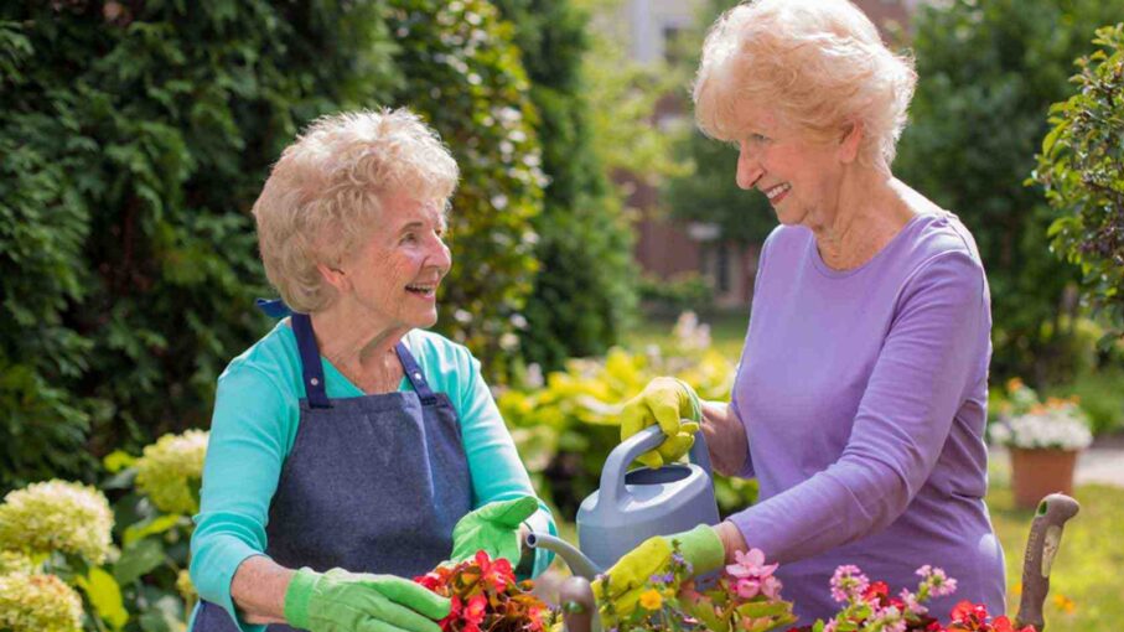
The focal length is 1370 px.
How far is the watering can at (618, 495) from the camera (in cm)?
187.8
